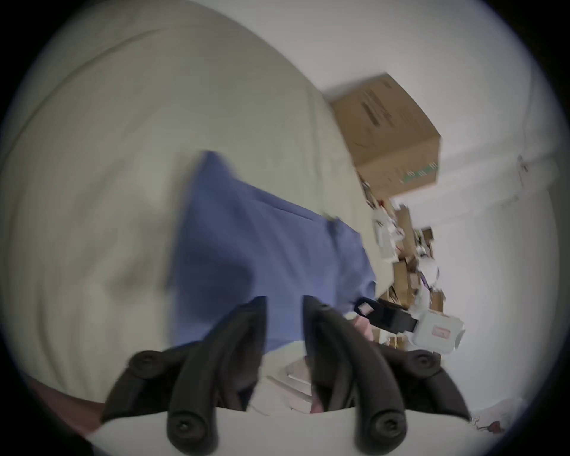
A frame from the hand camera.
If I'm looking through this camera, how far away is the spot at x=305, y=148? Roughly is fine. Spell it out.
Thirty-two centimetres

What is the distance between the spot at x=275, y=97 and the spot at x=188, y=304, measured point to point? Roughly is fine. Spell it out.
Thirty-nine centimetres

Depth check: is the spot at x=357, y=138 in front of the spot at x=148, y=188 from the camera's point of view? Reply YES or NO.
NO

In terms of depth, which comes first from the camera: the spot at x=339, y=322 or the spot at x=173, y=198?
The spot at x=339, y=322

The spot at x=188, y=304 is how far from the camera? Roughly is fine. Spell it out.
Ten centimetres

Along the viewing direction, how far away is the spot at x=275, y=97? Roughly is fine. Spell it out.
Twenty-nine centimetres

